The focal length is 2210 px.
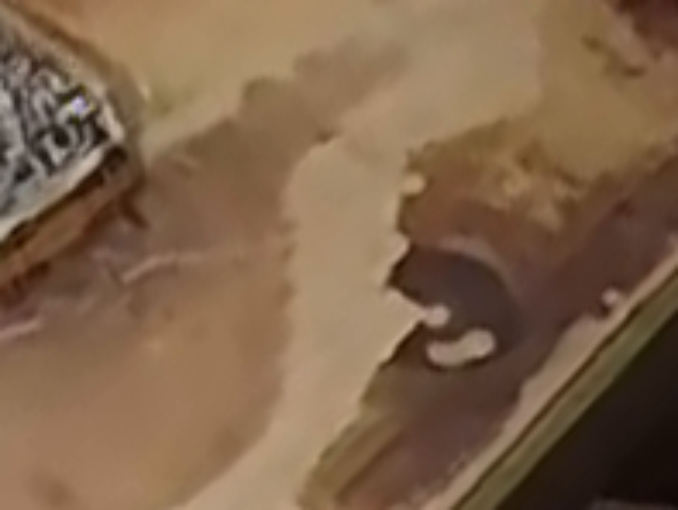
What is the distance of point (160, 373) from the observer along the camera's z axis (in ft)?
1.524

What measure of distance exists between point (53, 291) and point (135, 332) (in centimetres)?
2.3

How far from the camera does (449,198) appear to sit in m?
0.479

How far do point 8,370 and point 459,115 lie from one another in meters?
0.111

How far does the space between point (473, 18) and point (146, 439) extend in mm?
125

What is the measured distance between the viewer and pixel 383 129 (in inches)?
19.38

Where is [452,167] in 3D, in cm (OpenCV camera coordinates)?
(2.5, -1.9, 48.4)

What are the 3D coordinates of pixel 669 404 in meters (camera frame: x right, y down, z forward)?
(0.175, 0.080, 1.169)

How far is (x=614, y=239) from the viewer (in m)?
0.462

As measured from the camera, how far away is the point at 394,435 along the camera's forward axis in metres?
0.439

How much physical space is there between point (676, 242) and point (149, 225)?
0.115 meters

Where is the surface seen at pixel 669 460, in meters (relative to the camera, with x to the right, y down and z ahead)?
(0.178, 0.111, 1.186)

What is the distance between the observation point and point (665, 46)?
49.3 cm

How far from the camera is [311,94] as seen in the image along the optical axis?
0.501 metres

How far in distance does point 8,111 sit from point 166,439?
88mm

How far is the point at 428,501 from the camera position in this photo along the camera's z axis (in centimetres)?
42.9

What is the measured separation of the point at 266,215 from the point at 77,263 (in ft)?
0.136

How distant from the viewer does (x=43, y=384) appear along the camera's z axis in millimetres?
468
